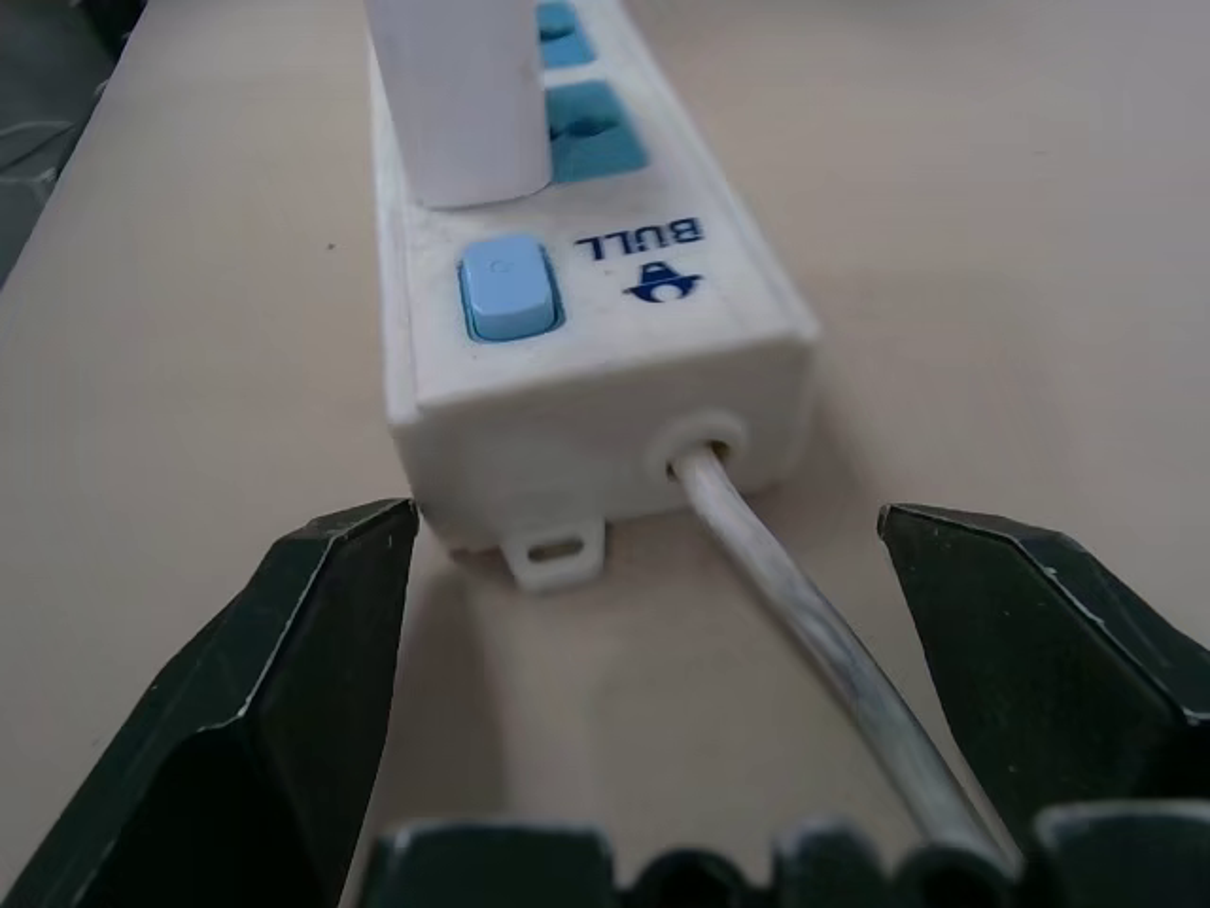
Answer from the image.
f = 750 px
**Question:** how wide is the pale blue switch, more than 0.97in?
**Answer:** no

